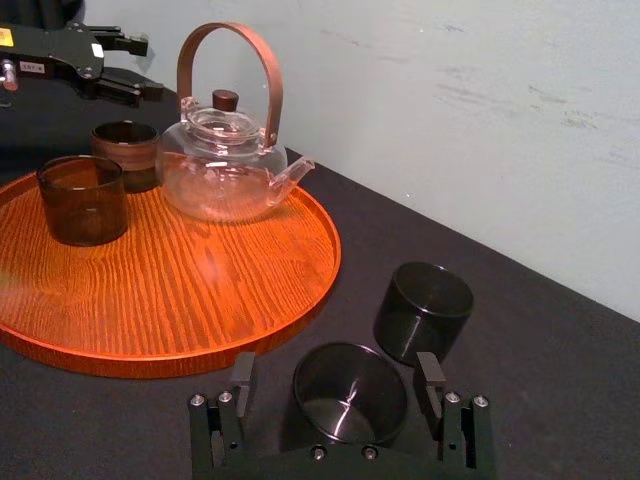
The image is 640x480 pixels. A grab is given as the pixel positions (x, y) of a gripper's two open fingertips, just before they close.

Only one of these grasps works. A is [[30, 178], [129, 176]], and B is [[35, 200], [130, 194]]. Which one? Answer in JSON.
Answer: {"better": "B", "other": "slips"}

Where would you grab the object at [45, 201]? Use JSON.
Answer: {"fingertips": [[28, 204], [137, 197]]}

